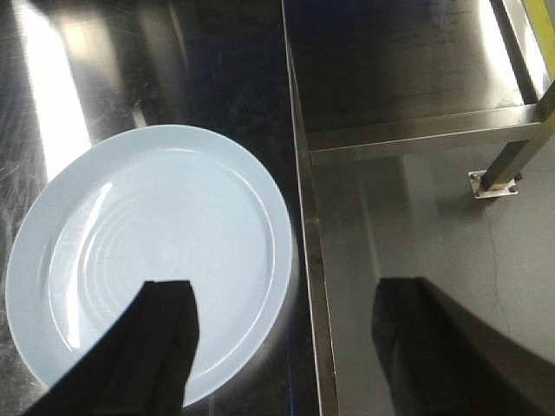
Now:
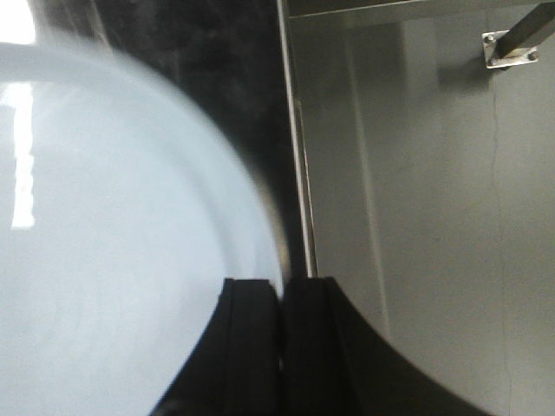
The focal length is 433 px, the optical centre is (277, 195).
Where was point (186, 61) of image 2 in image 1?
[254, 128]
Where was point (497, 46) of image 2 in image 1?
[481, 181]
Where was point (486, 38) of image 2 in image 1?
[472, 175]
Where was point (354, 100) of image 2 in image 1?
[366, 226]
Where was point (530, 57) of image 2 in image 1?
[510, 190]
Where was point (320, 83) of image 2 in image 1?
[337, 212]
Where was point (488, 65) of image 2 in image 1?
[476, 196]
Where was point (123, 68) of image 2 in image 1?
[224, 133]
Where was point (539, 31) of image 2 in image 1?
[509, 167]
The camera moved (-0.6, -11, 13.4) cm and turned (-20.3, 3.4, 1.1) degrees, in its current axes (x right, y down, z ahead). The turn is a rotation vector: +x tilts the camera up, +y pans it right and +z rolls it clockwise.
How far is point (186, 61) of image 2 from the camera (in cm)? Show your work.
Match in image 1: (254, 128)
Lens distortion: small
With the camera's turn undone = (254, 128) rotated by (20.3, -3.4, -1.1) degrees = (220, -46)
Disparity in y = -46 - 61 = -107 px
Pixels from centre = -46 - 195 = -241 px
Depth = (focal length * move down - pixels from centre * move ahead) / disparity = (433 * (-11) - (-241) * 13.4) / (-107) = (-4763 - (-3229.4)) / (-107) = -1533.6 / (-107) = 14.3 cm
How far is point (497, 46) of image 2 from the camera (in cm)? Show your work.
Match in image 1: (481, 181)
Lens distortion: small
With the camera's turn undone = (481, 181) rotated by (20.3, -3.4, -1.1) degrees = (463, 17)
Disparity in x = 463 - 497 = -34 px
Pixels from centre = 463 - 277 = 186 px
Depth = (focal length * move right - pixels from centre * move ahead) / disparity = (433 * (-0.6) - 186 * 13.4) / (-34) = (-259.8 - 2492.4) / (-34) = -2752.2 / (-34) = 80.9 cm
